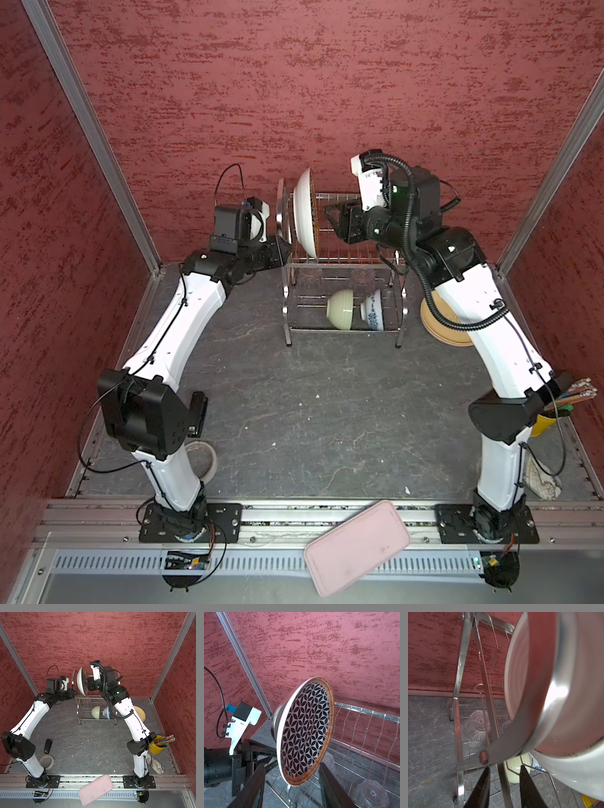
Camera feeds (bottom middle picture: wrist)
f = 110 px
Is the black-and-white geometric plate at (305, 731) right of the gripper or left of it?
Right.
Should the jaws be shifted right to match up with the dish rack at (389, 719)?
Yes.
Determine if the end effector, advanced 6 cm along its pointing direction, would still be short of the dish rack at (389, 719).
Yes.
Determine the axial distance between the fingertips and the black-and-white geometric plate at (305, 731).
14.5 cm.
